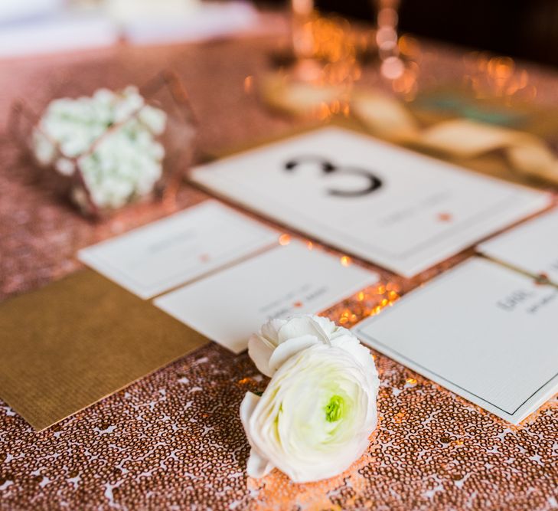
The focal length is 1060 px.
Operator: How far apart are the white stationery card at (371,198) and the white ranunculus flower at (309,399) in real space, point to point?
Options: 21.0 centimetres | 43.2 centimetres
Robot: 21.0 centimetres
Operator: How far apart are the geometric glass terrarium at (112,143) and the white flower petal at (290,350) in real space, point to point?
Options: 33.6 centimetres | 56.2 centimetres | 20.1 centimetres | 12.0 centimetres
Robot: 20.1 centimetres
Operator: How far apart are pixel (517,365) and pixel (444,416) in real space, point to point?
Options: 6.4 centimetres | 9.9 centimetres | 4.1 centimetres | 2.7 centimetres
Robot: 4.1 centimetres
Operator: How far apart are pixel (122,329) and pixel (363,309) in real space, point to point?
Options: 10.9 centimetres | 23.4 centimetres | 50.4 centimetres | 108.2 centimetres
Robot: 10.9 centimetres
